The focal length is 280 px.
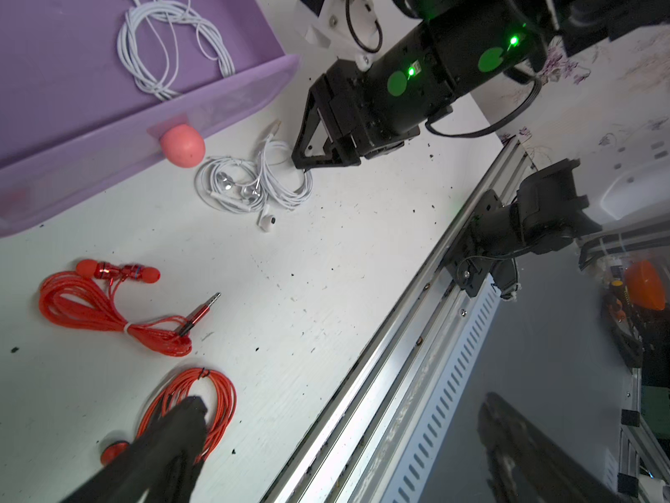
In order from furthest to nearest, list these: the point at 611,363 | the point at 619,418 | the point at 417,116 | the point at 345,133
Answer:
the point at 611,363
the point at 619,418
the point at 345,133
the point at 417,116

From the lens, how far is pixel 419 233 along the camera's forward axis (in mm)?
385

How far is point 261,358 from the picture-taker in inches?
9.75

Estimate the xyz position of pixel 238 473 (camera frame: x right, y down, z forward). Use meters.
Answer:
(-0.074, 0.159, 0.220)

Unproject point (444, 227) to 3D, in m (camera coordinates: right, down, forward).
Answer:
(0.164, -0.033, 0.414)

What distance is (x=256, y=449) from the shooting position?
230 millimetres

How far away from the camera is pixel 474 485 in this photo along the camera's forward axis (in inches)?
12.87

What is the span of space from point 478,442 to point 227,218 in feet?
1.25

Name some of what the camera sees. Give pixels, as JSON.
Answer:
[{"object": "red coil", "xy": [214, 401]}]

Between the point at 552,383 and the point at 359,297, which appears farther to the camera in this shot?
the point at 552,383

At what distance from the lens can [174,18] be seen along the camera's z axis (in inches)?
7.81

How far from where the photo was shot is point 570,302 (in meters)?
0.55

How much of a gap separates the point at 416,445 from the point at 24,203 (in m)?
0.36

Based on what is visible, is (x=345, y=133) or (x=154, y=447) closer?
(x=154, y=447)

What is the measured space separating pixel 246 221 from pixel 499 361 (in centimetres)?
38.9

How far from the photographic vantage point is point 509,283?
0.45 m

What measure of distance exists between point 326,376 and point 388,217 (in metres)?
0.19

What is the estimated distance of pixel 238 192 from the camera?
273 mm
